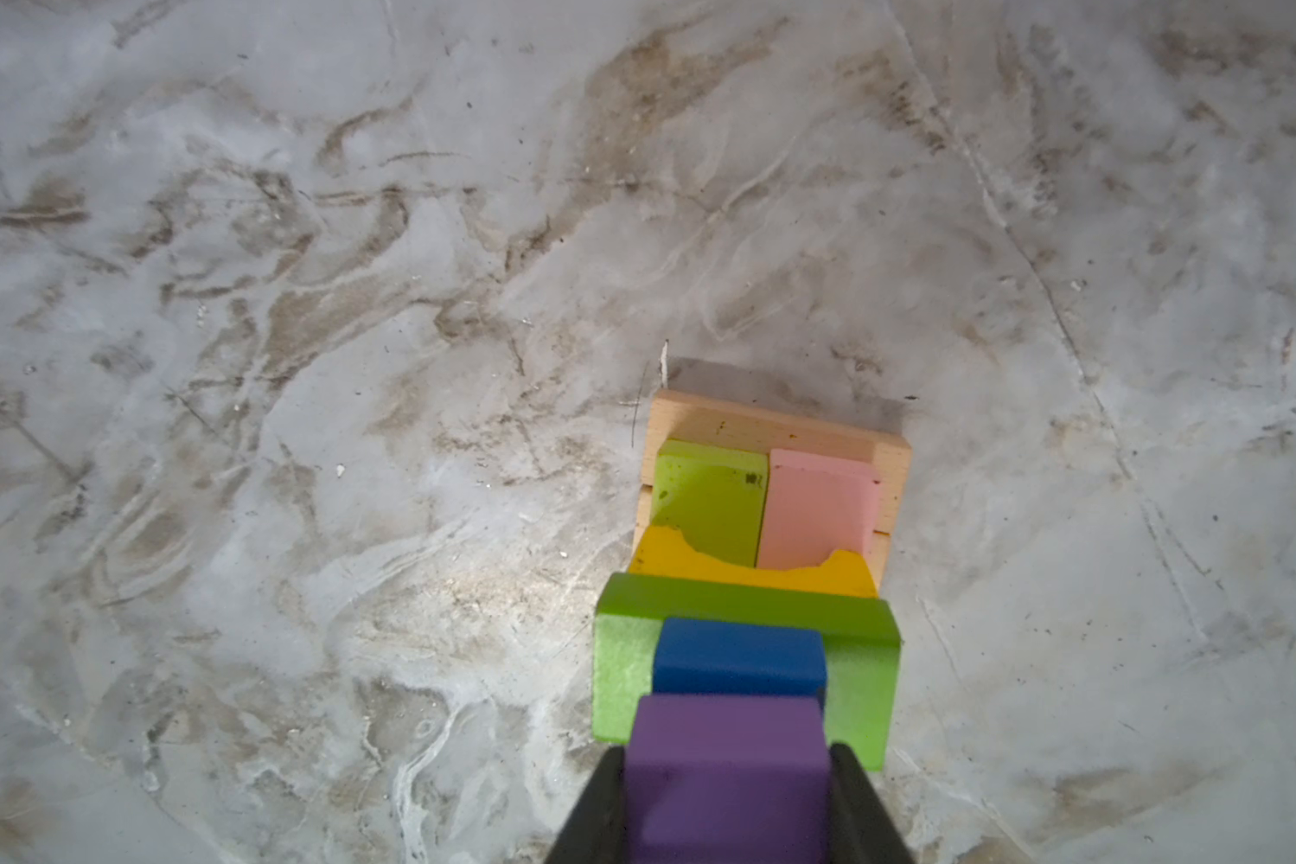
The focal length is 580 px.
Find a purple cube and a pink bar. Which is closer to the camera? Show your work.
Purple cube: at (725, 757), depth ≈ 8.3 cm
Pink bar: at (823, 494), depth ≈ 15.1 cm
Comparison: 8.3 < 15.1
Closer to the camera: purple cube
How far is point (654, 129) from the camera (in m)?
0.160
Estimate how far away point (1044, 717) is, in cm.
19.5
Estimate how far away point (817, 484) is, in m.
0.150
